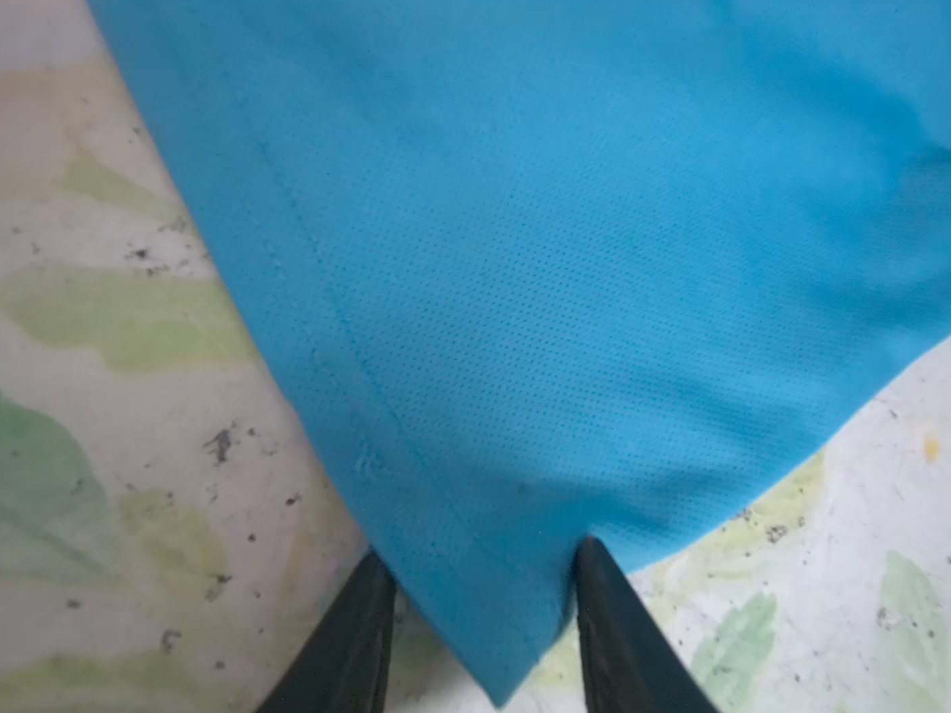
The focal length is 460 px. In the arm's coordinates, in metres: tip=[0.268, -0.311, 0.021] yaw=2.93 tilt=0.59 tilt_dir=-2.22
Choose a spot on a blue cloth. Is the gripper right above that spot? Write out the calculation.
Blue cloth: pixel (605, 184)
Where the gripper would land: (477, 562)
Gap right in the picture ~ 0.030 m
Gap up in the picture ~ 0.079 m
Picture right, in the arm's axes = (cos(yaw), sin(yaw)) = (cos(2.93), sin(2.93)) = (-0.978, 0.210)
Picture up, in the arm's axes = (-sin(yaw), cos(yaw)) = (-0.210, -0.978)
Move = gap right * picture right + gap up * picture up = 0.030 * (-0.978, 0.210) + 0.079 * (-0.210, -0.978) = (-0.046, -0.071) m
Goal = tip + move = (0.268, -0.311) + (-0.046, -0.071) = (0.222, -0.382) m
Distance to move = sqrt((-0.046)**2 + (-0.071)**2) = 0.085 m
Lined up (within 0.02 m)? 0.085 >= 0.02, so no
